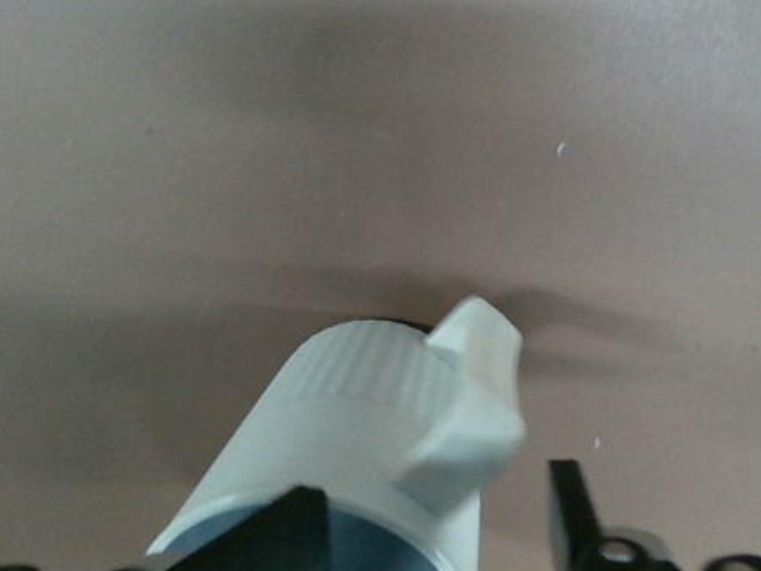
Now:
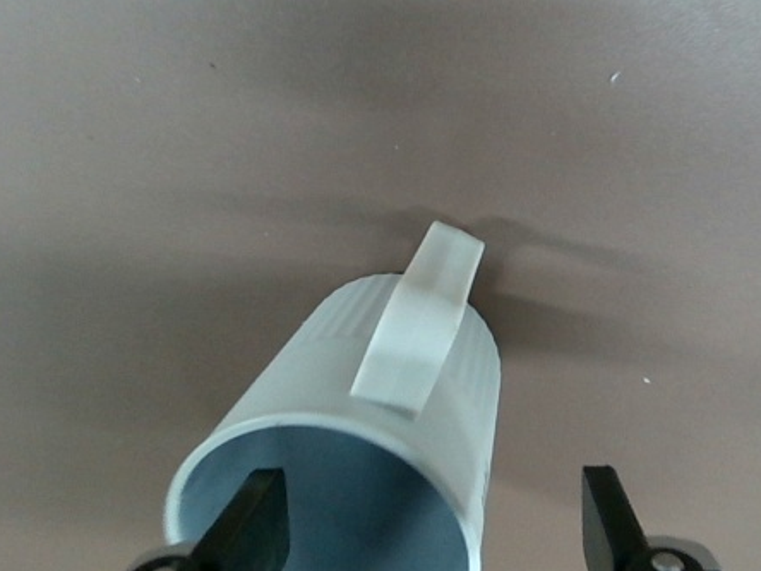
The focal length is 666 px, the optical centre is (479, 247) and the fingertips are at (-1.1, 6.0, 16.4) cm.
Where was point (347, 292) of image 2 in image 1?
[325, 340]
